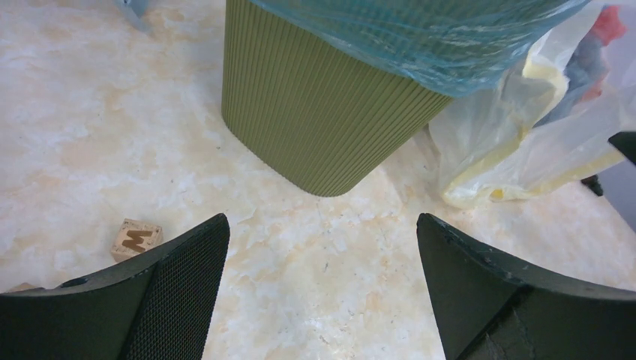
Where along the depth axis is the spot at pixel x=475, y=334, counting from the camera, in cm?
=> about 9.2 centimetres
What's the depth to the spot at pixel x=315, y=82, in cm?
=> about 24.7 centimetres
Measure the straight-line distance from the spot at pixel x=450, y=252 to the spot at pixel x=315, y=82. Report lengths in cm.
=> about 17.6 centimetres
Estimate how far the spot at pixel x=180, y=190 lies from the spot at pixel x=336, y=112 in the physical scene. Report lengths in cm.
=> about 18.1 centimetres
